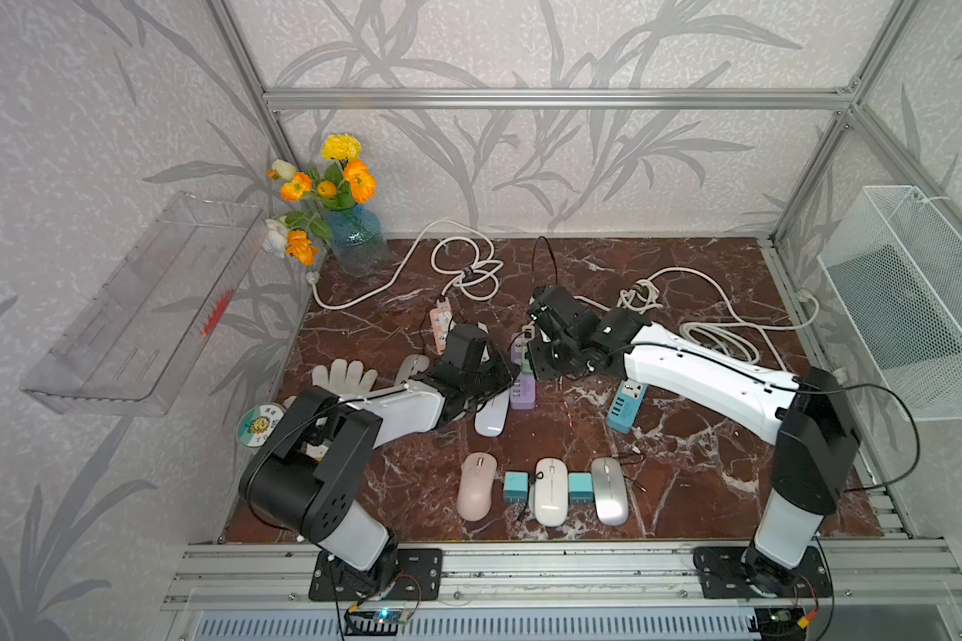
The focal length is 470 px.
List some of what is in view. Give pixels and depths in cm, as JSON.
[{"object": "silver wireless mouse", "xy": [609, 479], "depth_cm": 82.7}, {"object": "pink wireless mouse", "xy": [478, 470], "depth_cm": 82.8}, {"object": "short black usb cable", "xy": [634, 448], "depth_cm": 88.4}, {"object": "blue glass vase", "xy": [360, 248], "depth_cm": 108.5}, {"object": "orange yellow artificial flowers", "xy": [343, 180], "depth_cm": 80.8}, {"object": "grey wireless mouse", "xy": [412, 363], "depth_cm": 97.5}]
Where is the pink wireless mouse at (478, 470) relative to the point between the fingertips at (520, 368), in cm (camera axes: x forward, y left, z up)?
-10.2, 7.2, -15.8
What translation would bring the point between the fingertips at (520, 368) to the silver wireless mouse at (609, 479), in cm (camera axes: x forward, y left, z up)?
-10.3, -15.6, -17.3
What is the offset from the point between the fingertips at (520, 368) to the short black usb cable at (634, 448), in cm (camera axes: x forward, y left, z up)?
-4.6, -21.3, -14.0
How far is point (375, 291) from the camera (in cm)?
112.3
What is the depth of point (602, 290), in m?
1.123
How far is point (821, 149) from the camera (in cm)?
105.5
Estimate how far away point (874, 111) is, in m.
0.939
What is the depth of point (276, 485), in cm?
45.7
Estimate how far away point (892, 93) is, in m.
0.893
